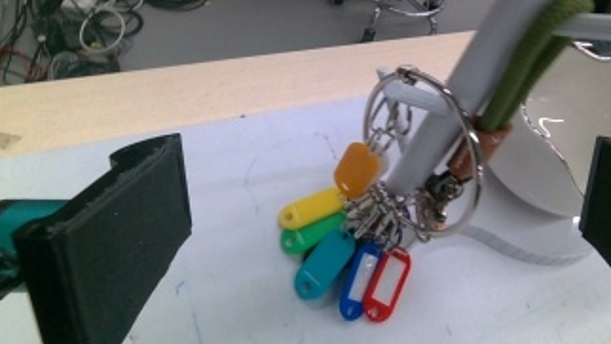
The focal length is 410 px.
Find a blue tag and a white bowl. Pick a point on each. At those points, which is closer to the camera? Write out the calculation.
Blue tag: pixel (319, 270), depth ~ 25.6 cm
White bowl: pixel (591, 99), depth ~ 32.4 cm
Comparison: 25.6 < 32.4
Closer: blue tag
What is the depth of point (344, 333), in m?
0.249
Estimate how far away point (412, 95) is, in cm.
18.5
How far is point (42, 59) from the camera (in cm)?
108.5
